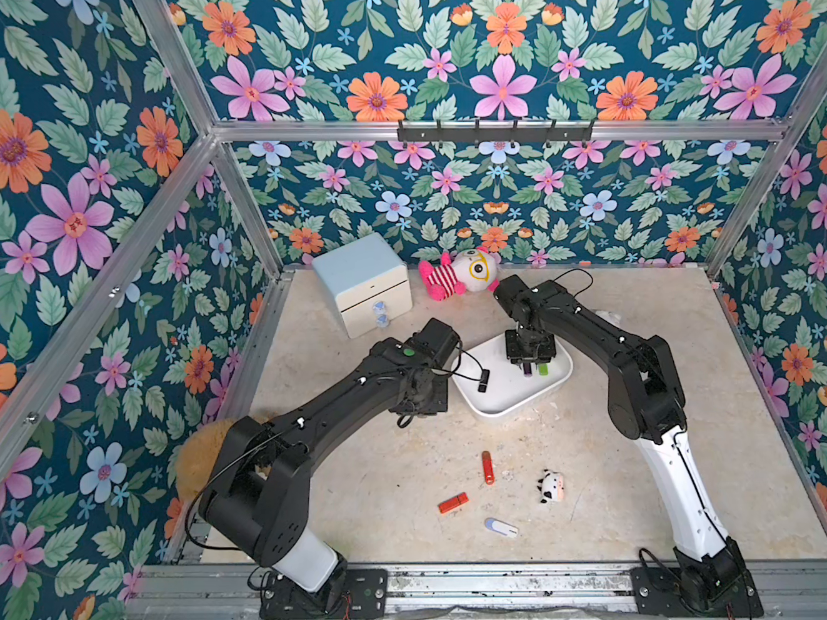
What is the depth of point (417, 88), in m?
0.897
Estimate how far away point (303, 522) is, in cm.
48.5
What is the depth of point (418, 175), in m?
1.060
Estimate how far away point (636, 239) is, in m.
1.211
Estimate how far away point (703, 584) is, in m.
0.655
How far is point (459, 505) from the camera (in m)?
0.843
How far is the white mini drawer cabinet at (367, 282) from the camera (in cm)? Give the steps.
Edges: (347, 243), (387, 321)
Actual span ≈ 20.1 cm
Span in pixels = √((387 − 347)² + (321 − 243)²) = 88 px
Focal length ≈ 460 px
Depth = focal length × actual span ÷ span in pixels = 460 × 20.1 ÷ 88 = 105.1 cm
